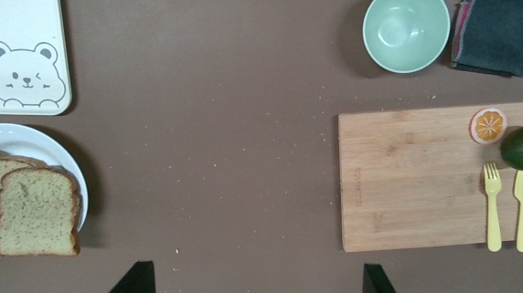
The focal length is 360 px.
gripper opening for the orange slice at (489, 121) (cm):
5.7
